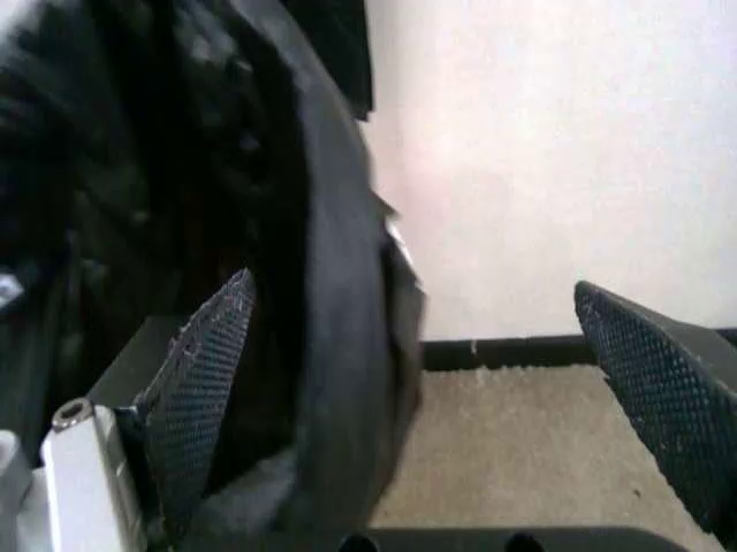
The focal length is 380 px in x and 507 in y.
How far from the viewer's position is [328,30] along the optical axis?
1.053 feet

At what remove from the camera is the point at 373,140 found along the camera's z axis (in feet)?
1.496

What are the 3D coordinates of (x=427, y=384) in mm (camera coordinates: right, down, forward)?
(113, 138, 647)

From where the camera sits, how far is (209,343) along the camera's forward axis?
0.090m

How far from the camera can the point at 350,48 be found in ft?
1.078

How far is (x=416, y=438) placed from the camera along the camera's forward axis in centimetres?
59.9

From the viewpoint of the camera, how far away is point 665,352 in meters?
0.083

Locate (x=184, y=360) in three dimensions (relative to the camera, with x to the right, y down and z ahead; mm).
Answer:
(-38, 13, 80)

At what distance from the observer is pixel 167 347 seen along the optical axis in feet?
0.261

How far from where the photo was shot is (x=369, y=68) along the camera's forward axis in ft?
1.121

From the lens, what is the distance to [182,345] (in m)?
0.081

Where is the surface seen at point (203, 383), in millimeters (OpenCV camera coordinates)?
(-37, 18, 87)
